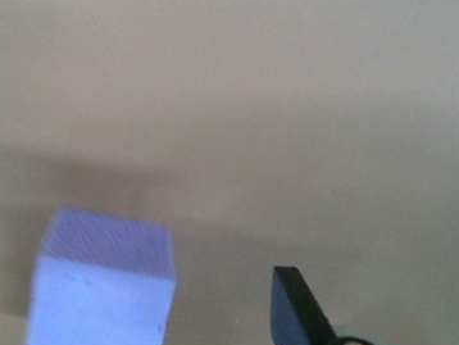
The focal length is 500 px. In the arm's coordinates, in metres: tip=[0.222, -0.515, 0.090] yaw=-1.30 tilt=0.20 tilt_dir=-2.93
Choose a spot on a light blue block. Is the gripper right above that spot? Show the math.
Light blue block: pixel (104, 284)
Going straight down, the gripper lands at: (140, 169)
Gap right in the image ≈ -0.010 m
Gap up in the image ≈ -0.012 m
Image right, in the arm's axes = (cos(yaw), sin(yaw)) = (cos(-1.30), sin(-1.30)) = (0.267, -0.964)
Image up, in the arm's axes = (-sin(yaw), cos(yaw)) = (0.964, 0.267)
Move = gap right × image right + gap up × image up = -0.010 × (0.267, -0.964) + (-0.012) × (0.964, 0.267) = (-0.014, 0.006) m
Target = tip + move = (0.222, -0.515) + (-0.014, 0.006) = (0.208, -0.509) m
Distance to move = √((-0.014)² + 0.006²) = 0.015 m
Lined up (within 0.02 m)? 0.015 < 0.02, so yes
